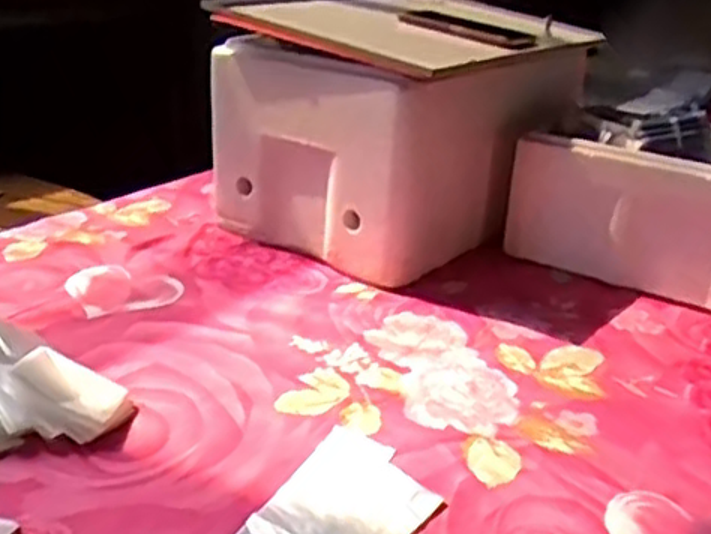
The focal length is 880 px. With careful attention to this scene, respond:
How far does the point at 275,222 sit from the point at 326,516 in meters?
0.466

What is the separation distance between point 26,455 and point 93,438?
50 millimetres

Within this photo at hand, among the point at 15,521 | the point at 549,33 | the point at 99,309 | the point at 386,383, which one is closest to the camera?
the point at 15,521

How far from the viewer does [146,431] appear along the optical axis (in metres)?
0.692

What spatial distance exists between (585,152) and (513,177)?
91mm

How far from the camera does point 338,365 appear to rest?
0.803 meters

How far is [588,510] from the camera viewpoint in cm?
64.1

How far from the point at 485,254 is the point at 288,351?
316mm

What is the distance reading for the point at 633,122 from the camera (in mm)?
1039

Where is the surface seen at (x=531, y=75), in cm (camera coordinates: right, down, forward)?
(20.1, -21.8, 101.2)

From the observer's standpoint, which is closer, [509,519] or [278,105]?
[509,519]

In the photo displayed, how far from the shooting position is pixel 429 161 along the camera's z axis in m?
0.918

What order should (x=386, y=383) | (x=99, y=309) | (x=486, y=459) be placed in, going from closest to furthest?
(x=486, y=459), (x=386, y=383), (x=99, y=309)

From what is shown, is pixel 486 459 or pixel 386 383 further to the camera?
pixel 386 383

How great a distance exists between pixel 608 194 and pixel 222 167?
43.3 cm

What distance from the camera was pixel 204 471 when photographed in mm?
653

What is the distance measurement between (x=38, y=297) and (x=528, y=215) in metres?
0.531

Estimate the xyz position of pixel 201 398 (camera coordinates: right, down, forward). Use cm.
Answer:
(-12.9, 11.0, 73.9)

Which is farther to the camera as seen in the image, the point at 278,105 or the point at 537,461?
the point at 278,105

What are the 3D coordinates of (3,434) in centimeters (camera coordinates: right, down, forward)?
(-26.2, 12.5, 65.6)

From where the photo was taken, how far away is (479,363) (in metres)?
0.814

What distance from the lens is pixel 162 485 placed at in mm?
635

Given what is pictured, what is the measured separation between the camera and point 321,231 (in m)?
0.969
